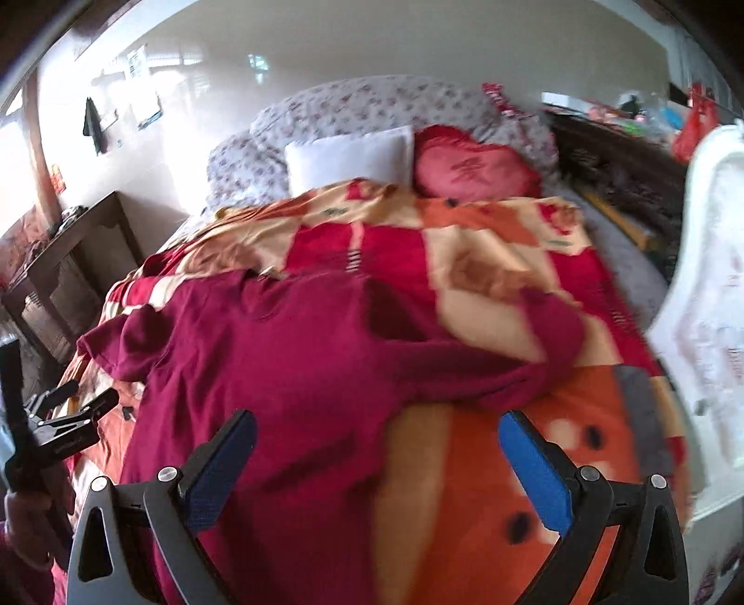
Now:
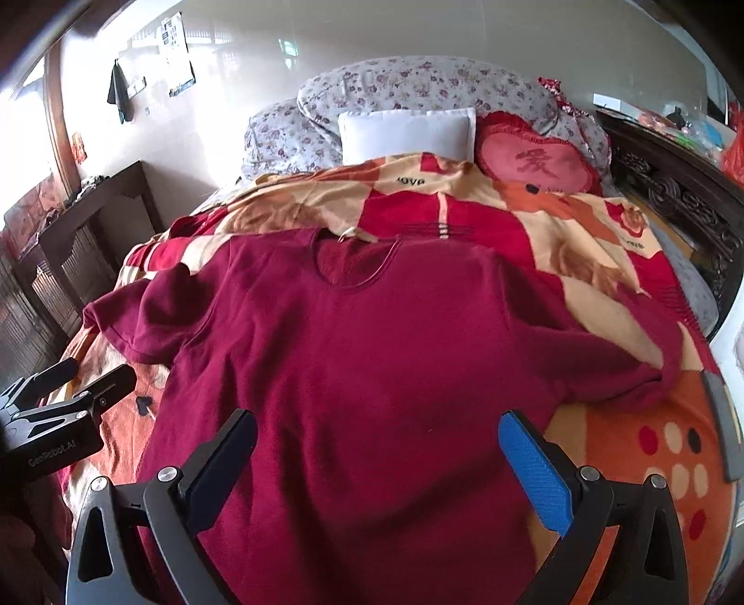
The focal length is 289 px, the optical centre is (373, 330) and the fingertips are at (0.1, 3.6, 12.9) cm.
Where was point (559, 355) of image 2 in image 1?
[409, 363]
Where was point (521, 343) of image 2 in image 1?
[373, 355]
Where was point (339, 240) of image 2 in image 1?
[258, 279]
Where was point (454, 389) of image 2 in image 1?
[322, 392]
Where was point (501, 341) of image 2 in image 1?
[359, 354]
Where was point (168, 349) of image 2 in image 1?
[142, 370]
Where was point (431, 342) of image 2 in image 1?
[310, 357]
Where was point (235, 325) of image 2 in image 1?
[186, 350]
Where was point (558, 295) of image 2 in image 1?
[430, 309]
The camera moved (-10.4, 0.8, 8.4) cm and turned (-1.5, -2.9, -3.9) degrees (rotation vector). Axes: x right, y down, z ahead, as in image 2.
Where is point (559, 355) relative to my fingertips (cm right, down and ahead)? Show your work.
Match in image 1: (409, 363)
Lens distortion: too large to triangulate
Depth by eye ≈ 20.1 cm
Right of the camera ≈ 15.3 cm
Down from the camera ≈ 2.0 cm
Offset = (right, down, depth) − fingertips = (15.3, 2.0, 20.1) − (0.1, 3.6, 12.9) = (15.2, -1.6, 7.2) cm
Between the fingers? no
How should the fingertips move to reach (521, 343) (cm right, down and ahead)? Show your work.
Match in image 1: (373, 355)
Lens distortion: too large to triangulate
Depth by eye ≈ 21.0 cm
Right of the camera ≈ 11.9 cm
Down from the camera ≈ 1.0 cm
Offset = (right, down, depth) − fingertips = (11.9, 1.0, 21.0) − (0.1, 3.6, 12.9) = (11.8, -2.6, 8.1) cm
Between the fingers? no
